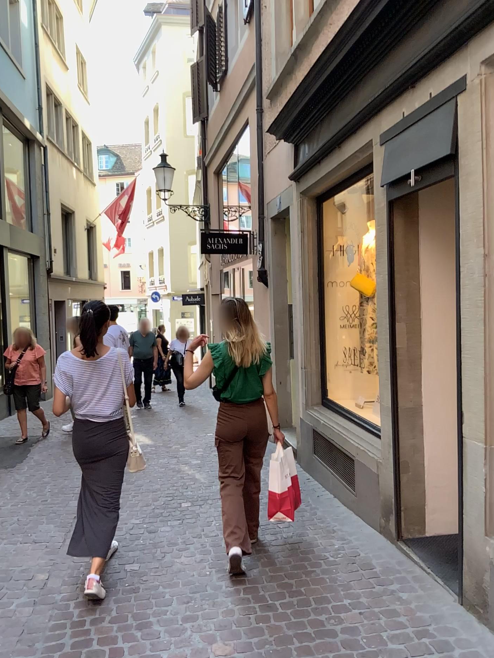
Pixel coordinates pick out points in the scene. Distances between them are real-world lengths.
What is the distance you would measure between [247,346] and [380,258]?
101 centimetres

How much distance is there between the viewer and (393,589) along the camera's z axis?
2.94 m

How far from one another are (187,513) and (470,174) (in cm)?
316

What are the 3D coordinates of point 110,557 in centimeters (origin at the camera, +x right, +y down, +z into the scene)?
(-85, 142, 351)

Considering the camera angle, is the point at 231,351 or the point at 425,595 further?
the point at 231,351

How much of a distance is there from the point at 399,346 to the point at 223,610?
1.85m

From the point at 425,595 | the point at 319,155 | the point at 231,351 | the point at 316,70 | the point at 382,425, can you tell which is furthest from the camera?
the point at 319,155

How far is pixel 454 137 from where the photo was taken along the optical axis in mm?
2648

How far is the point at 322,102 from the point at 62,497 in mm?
3838

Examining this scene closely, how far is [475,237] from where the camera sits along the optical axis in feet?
8.22

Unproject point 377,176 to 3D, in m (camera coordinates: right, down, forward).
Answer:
(0.81, -0.95, 3.50)

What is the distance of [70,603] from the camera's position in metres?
3.05

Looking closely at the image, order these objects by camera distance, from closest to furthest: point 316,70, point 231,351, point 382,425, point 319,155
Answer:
point 231,351 → point 382,425 → point 316,70 → point 319,155

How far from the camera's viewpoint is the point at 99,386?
3.23 m

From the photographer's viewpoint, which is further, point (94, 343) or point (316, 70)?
point (316, 70)

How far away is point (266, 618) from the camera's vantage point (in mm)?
2760

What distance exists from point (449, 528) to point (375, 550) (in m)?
0.52

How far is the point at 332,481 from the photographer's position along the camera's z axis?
188 inches

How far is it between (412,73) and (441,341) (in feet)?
4.97

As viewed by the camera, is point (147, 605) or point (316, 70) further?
point (316, 70)

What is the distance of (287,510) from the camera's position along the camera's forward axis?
3.66 meters

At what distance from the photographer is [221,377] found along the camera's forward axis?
11.4 feet

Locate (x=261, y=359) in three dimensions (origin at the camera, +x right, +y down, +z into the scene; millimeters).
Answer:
(88, 190, 3519)
